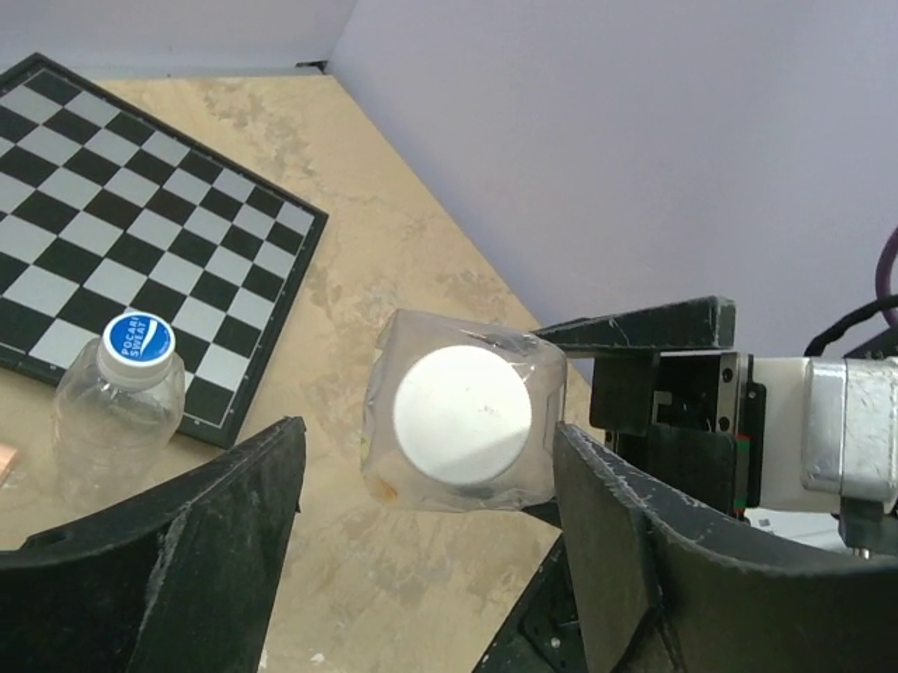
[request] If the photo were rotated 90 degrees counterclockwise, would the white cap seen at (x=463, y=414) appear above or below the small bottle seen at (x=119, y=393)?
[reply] Above.
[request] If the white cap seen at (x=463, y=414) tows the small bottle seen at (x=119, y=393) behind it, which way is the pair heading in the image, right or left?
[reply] Right.
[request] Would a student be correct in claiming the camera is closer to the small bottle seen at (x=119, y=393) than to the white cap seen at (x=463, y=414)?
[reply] No.
